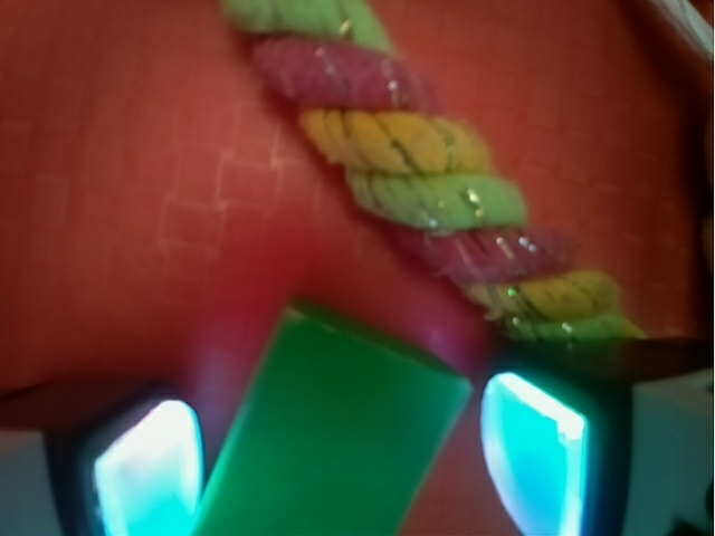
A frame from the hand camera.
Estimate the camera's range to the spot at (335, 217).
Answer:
about 7.8 centimeters
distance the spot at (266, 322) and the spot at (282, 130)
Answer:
about 4.0 centimeters
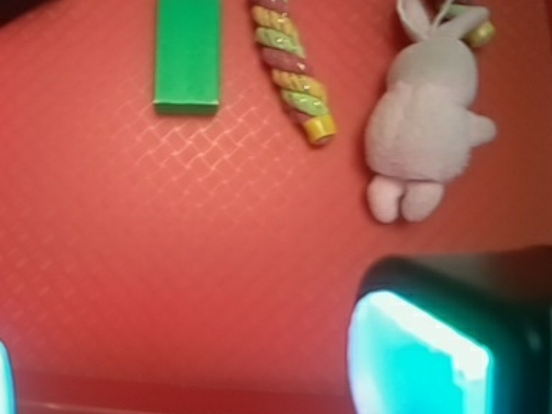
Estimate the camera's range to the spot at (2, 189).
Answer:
about 19.7 centimeters
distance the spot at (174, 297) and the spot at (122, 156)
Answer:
about 6.7 centimeters
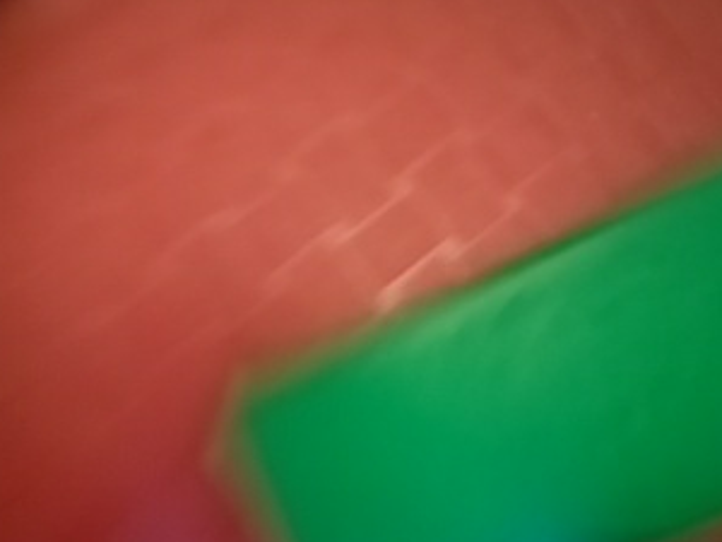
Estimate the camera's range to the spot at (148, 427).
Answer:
about 8.1 centimeters
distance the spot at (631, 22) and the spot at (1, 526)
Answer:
about 8.5 centimeters
